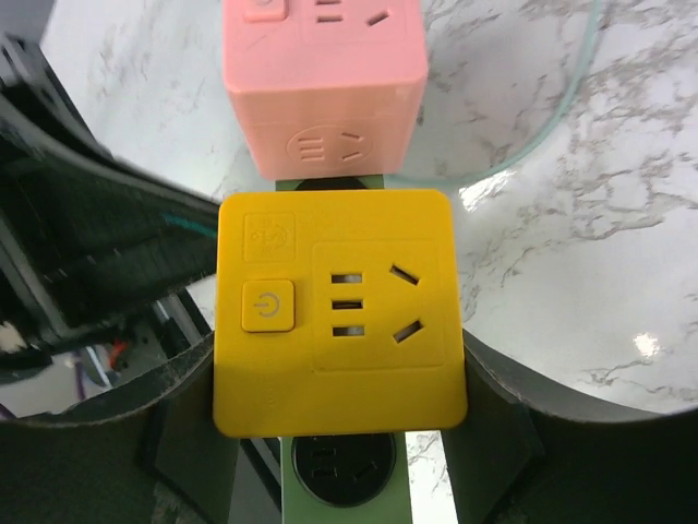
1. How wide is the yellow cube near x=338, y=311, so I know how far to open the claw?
Just about 5.8 centimetres.
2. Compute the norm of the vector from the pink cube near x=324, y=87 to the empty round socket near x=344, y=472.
It comes to 11.1 centimetres.
